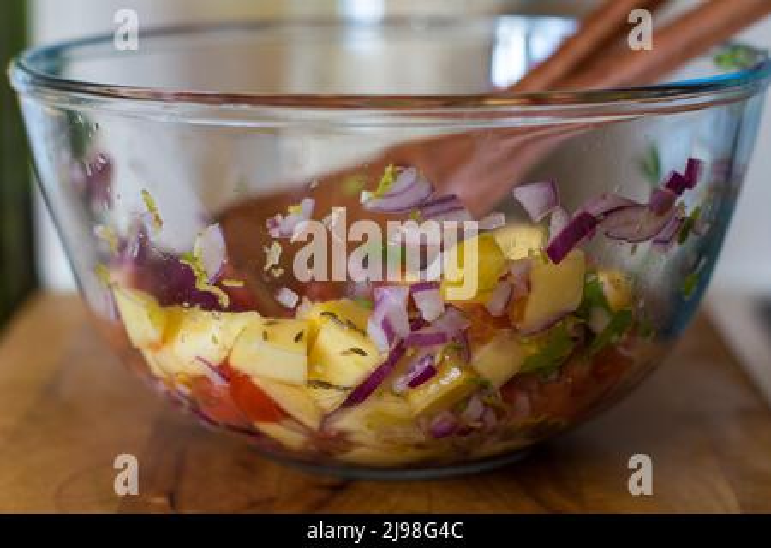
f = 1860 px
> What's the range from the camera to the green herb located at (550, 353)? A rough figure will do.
Approximately 52 cm.
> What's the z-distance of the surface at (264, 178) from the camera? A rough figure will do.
Approximately 62 cm.
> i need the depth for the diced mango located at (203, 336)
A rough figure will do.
Approximately 52 cm.
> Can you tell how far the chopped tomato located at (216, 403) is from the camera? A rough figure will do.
Approximately 53 cm.
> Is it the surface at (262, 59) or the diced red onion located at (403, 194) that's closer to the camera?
The diced red onion located at (403, 194).
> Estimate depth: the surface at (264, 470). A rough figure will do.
Approximately 57 cm.
